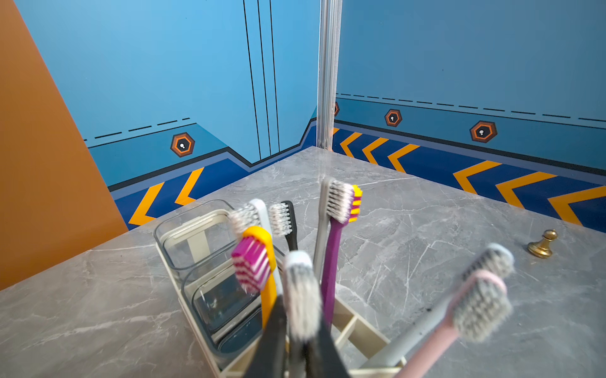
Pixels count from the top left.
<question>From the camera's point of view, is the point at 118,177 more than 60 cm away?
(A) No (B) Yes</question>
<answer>A</answer>
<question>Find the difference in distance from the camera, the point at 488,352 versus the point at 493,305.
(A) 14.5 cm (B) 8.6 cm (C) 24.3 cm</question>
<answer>A</answer>
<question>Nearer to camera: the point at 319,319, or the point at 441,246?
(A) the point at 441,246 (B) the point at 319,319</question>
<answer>B</answer>
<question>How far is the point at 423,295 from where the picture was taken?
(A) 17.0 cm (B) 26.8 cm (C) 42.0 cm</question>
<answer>B</answer>
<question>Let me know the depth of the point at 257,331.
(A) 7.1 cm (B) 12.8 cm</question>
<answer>A</answer>
